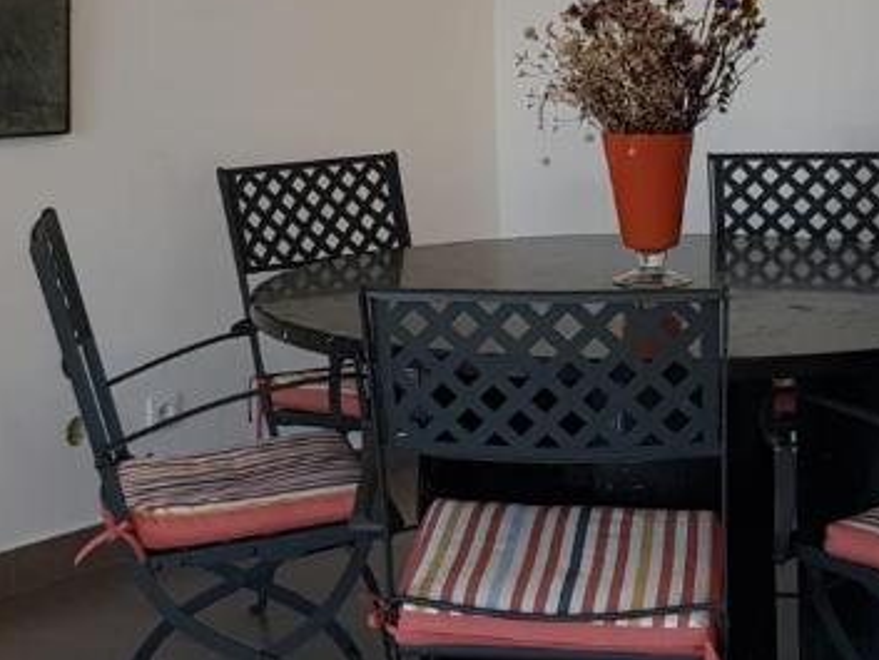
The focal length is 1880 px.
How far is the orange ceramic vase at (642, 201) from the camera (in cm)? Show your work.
Edge pixels: (647, 132), (647, 258)
Actual span ~ 22.4 cm
Span in pixels = 258 - 132 = 126 px
Distance = focal length * actual span / span in pixels = 1880 * 22.4 / 126 = 334.2 cm
